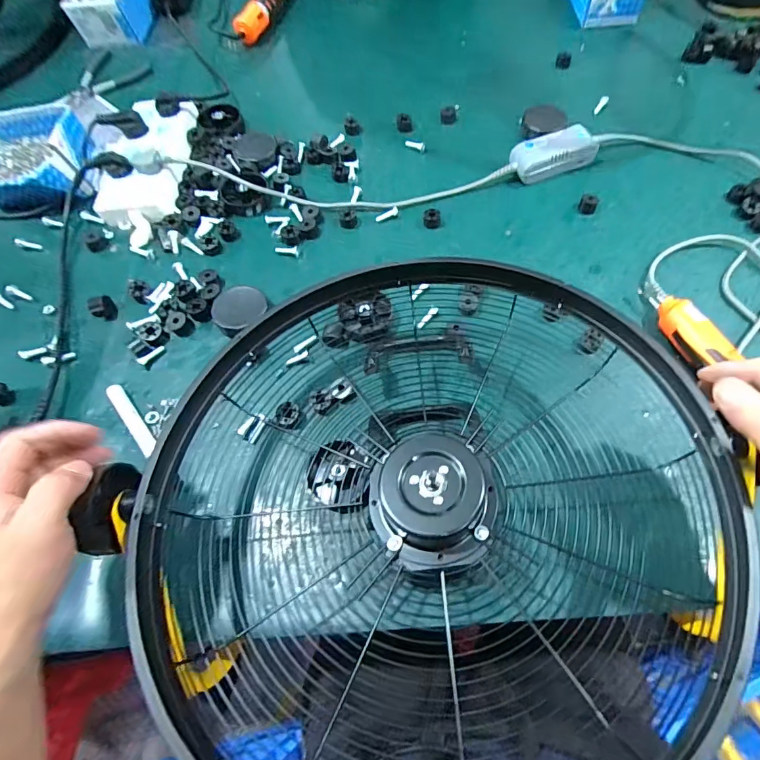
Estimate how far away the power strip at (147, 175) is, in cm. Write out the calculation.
Edge pixels: (156, 102), (130, 241)
Physical size ≈ 20.6 cm
Size in the image = √((156 - 130)² + (241 - 102)²) = 141 px
Focal length ≈ 440 px
Distance = focal length · physical size / size in the image = 440 · 20.6 / 141 = 64.3 cm
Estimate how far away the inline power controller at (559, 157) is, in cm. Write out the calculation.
Edge pixels: (512, 167), (597, 139)
Physical size ≈ 13.0 cm
Size in the image = √((597 - 512)² + (167 - 139)²) = 89 px
Distance = focal length · physical size / size in the image = 440 · 13.0 / 89 = 64.3 cm
